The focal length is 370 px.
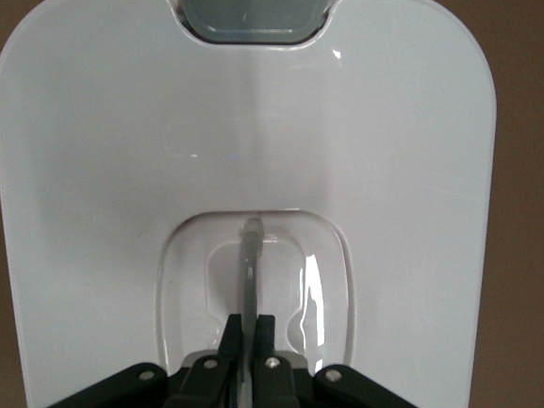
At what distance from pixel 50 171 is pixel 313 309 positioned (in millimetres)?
143

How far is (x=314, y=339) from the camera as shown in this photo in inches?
7.57

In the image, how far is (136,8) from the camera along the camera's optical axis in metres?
0.157

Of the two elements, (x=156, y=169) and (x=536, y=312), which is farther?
(x=536, y=312)

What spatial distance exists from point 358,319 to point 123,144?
146 millimetres

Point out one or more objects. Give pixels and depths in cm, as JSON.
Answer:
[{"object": "thin upright handle bar", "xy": [250, 264], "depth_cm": 16.8}]

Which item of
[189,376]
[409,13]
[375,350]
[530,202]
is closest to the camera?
[189,376]

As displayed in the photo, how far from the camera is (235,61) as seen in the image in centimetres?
16.5

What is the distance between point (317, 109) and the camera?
0.173 m

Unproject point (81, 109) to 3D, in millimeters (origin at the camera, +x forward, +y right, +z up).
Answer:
(164, -86, 42)

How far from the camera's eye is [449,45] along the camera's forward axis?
17.2cm

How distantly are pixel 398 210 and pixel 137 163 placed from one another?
130 mm

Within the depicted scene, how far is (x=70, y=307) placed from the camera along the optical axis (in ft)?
0.574

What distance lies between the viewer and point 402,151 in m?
0.183

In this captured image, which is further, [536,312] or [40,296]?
[536,312]

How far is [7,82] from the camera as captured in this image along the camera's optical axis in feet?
0.512

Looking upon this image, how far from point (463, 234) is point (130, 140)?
17.1 cm

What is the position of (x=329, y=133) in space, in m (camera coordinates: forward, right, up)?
(0.176, 0.028, 0.034)
